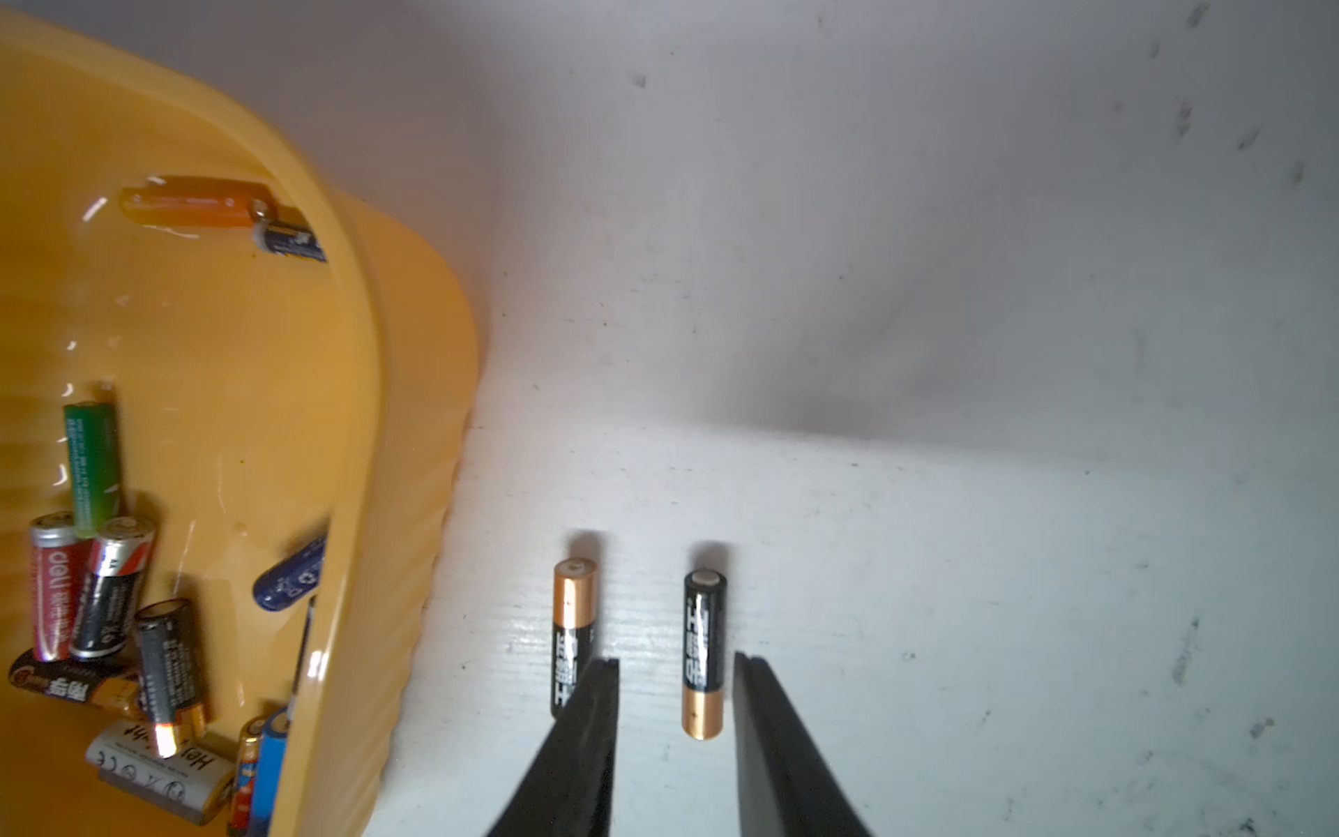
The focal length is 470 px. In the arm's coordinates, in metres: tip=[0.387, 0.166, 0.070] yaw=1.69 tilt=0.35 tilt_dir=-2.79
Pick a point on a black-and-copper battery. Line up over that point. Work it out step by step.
Black-and-copper battery: at (704, 582)
Going straight down, the gripper lands at: (685, 559)
Offset right in the picture ≈ 0.007 m
Offset up in the picture ≈ -0.004 m
Picture right, in the arm's axes = (cos(yaw), sin(yaw)) = (cos(1.69), sin(1.69)) = (-0.119, 0.993)
Picture up, in the arm's axes = (-sin(yaw), cos(yaw)) = (-0.993, -0.119)
Move = offset right × picture right + offset up × picture up = 0.007 × (-0.119, 0.993) + (-0.004) × (-0.993, -0.119) = (0.003, 0.007) m
Target = tip + move = (0.387, 0.166) + (0.003, 0.007) = (0.390, 0.173) m
Distance to move = √(0.003² + 0.007²) = 0.008 m
Lined up before moving (within 0.02 m)? 0.008 < 0.02, so yes
